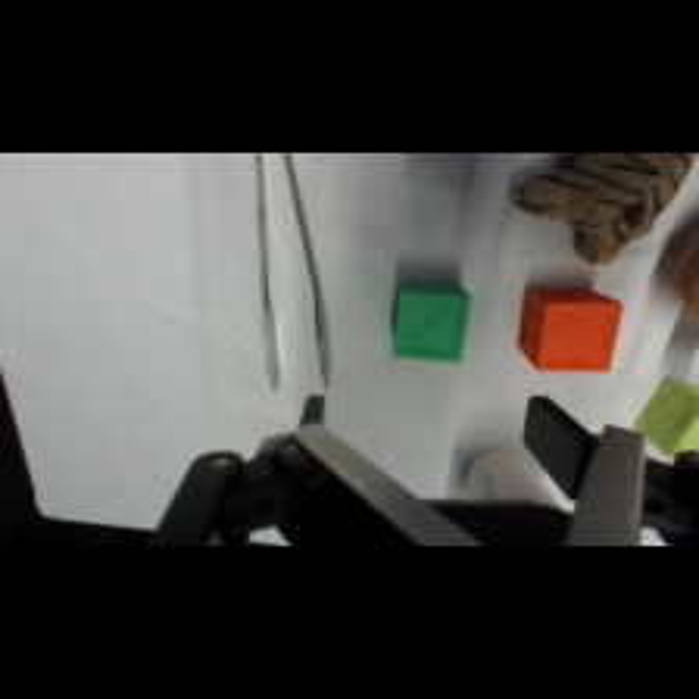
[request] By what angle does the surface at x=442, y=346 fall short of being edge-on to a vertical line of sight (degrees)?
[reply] Around 86 deg.
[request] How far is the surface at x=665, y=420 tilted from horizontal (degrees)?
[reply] Around 89 deg.
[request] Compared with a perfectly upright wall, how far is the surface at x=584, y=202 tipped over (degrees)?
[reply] Around 43 deg.
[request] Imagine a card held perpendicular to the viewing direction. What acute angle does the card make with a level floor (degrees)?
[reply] Around 20 deg.
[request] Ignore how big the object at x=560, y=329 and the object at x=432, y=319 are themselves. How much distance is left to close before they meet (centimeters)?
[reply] Around 5.3 cm.
